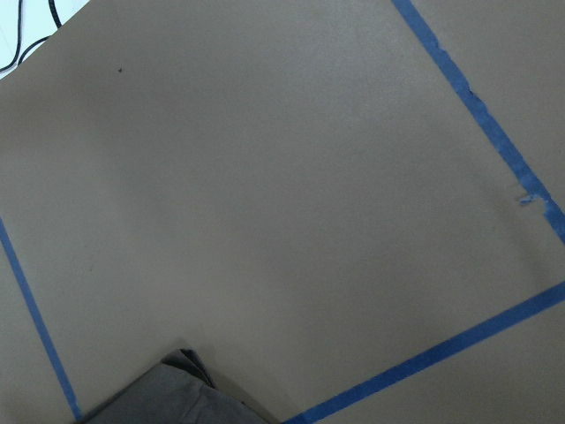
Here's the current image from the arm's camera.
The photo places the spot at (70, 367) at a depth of 35.5 cm.
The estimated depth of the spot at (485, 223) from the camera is 26.5 cm.
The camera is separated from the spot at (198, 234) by 32.7 cm.
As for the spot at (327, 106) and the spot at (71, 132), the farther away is the spot at (71, 132).
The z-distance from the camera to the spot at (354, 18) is 30.0 cm.
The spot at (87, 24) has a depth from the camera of 37.3 cm.
